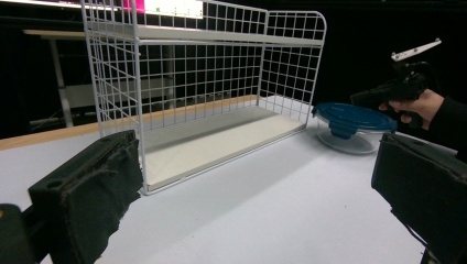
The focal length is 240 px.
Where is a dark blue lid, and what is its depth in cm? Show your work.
Location: (350, 118)
Edges: (322, 118), (395, 126)
Span in the image = sqrt((395 - 322)**2 + (126 - 118)**2) = 73 px
True span ~ 13.8 cm
Distance from the camera = focal length * true span / span in the image = 240 * 13.8 / 73 = 45.4 cm
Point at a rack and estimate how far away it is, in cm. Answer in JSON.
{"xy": [212, 112], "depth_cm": 57.8}
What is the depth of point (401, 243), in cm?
26.8
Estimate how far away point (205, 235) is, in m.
0.256
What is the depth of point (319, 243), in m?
0.260
